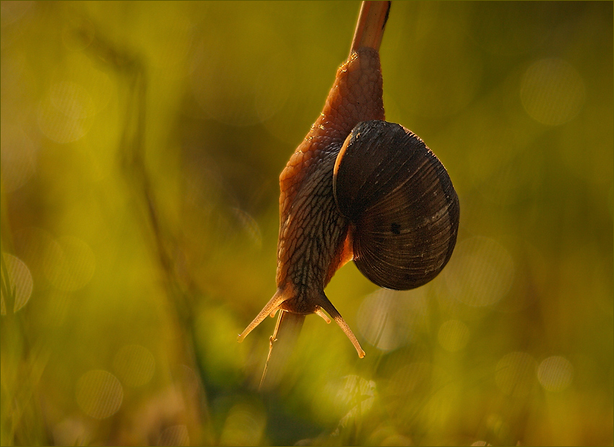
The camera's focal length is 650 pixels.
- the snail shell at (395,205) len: 34 millimetres
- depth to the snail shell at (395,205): 128 millimetres
